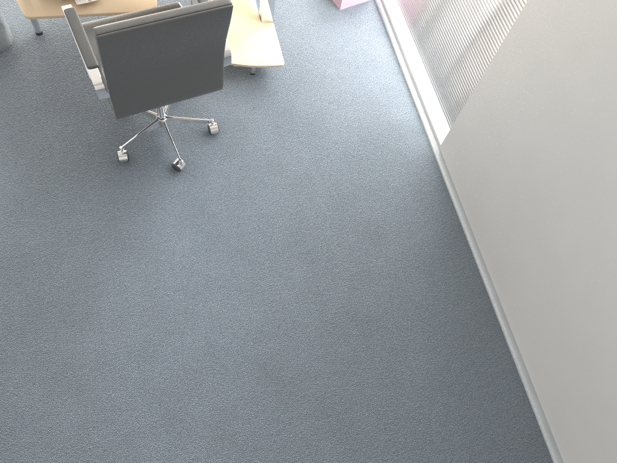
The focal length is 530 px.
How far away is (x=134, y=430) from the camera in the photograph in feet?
7.21

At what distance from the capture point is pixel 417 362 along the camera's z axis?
249 centimetres

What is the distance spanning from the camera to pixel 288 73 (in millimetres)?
3172

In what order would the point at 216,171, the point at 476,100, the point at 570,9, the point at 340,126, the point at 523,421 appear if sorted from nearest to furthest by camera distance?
1. the point at 570,9
2. the point at 523,421
3. the point at 476,100
4. the point at 216,171
5. the point at 340,126

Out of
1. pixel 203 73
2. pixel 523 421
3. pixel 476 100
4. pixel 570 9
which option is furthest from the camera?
pixel 476 100

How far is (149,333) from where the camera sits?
238 centimetres

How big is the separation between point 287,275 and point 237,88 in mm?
1174

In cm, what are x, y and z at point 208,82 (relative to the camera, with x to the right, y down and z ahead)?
(-44, -65, 234)

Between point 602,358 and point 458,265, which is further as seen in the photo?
point 458,265

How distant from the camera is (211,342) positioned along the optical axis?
94.5 inches

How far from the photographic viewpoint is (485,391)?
247 centimetres

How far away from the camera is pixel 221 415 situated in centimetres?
227

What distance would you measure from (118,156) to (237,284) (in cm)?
90

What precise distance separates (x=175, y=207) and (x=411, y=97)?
5.11ft

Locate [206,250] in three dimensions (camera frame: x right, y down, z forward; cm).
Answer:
(-50, 9, 260)

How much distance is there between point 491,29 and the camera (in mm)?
2517

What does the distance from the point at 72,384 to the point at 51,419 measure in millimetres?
151

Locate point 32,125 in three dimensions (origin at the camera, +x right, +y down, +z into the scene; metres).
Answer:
(-1.43, -0.55, 2.78)

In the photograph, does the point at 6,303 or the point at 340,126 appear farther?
the point at 340,126

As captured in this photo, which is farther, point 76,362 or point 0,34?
point 0,34

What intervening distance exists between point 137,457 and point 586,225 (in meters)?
1.97

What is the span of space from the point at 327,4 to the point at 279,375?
2.40 m

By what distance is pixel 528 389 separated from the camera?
2484mm
